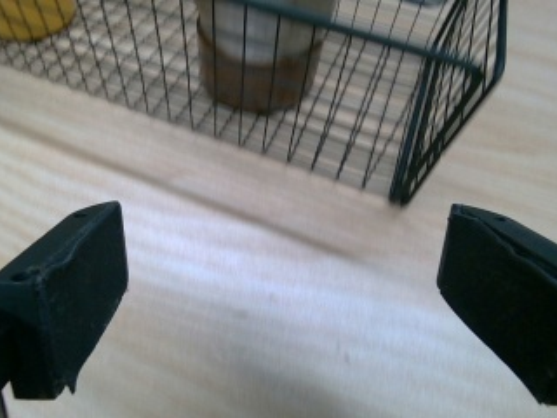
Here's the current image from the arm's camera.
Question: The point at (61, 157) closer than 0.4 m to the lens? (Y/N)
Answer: Y

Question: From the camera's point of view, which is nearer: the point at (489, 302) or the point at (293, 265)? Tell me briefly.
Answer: The point at (489, 302) sits closer.

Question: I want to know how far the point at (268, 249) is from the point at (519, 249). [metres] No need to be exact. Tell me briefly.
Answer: Around 0.10 m, point to point.

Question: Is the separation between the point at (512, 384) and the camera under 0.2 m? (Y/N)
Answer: Y

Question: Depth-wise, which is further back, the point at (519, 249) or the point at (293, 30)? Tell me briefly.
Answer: The farther one is the point at (293, 30).

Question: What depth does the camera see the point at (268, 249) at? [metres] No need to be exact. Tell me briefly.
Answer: That's 0.17 m.

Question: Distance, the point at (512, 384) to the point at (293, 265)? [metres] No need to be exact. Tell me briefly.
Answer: approx 0.09 m

